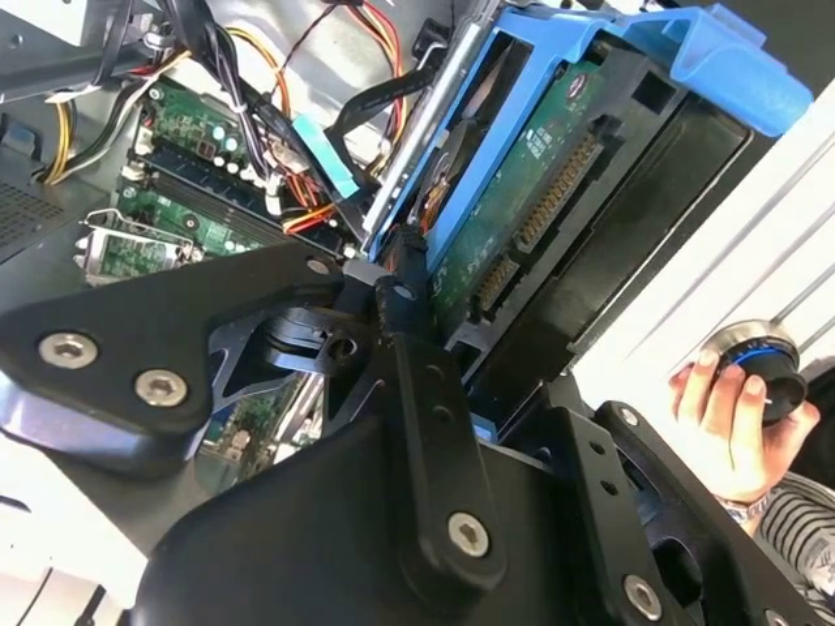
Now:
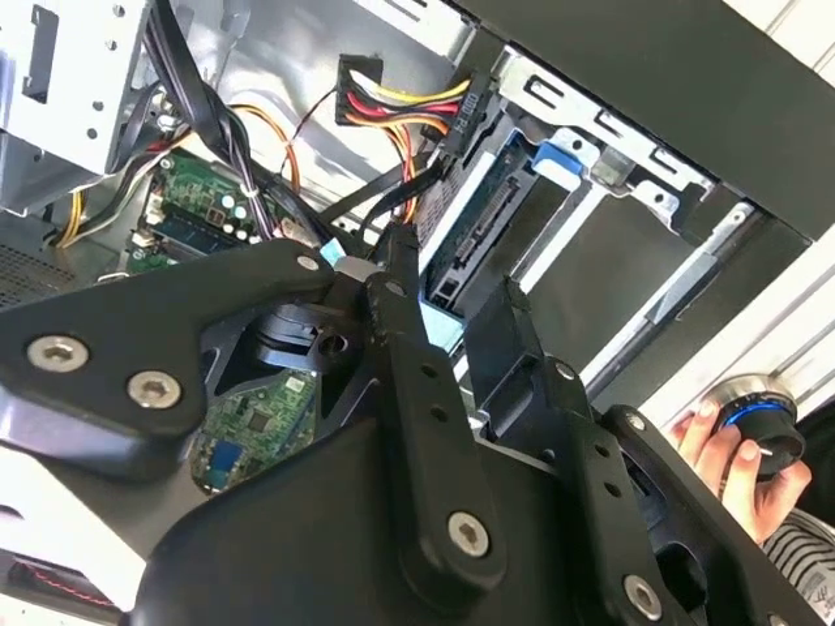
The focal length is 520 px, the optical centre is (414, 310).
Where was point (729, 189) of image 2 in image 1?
hidden
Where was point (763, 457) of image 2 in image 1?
[766, 400]
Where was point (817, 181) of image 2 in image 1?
[817, 33]
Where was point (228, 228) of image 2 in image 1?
[219, 162]
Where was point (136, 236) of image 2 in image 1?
[125, 169]
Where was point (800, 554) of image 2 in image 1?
[803, 522]
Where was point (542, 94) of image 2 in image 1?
out of view
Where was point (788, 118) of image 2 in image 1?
out of view
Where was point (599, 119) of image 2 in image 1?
out of view
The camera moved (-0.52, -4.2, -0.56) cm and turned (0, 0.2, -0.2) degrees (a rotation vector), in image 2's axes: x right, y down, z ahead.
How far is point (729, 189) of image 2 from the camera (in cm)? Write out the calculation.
Match in image 1: hidden, so can't triangulate
Depth by eye ≈ 16.6 cm
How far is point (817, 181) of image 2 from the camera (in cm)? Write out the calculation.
Match in image 1: (817, 33)
Lens distortion: small
Without the rotation = (817, 33) rotated by (0, -0.2, 0.2) degrees = (815, 35)
Shift in y = 35 − 181 = -146 px
Pixels from centre = 35 − 310 = -275 px
Depth = (focal length × move down − pixels from centre × move ahead) ÷ shift = (520 × (-4.2) − (-275) × (-0.56)) ÷ (-146) = (-2184 − 154) ÷ (-146) = -2338 ÷ (-146) = 16.0 cm
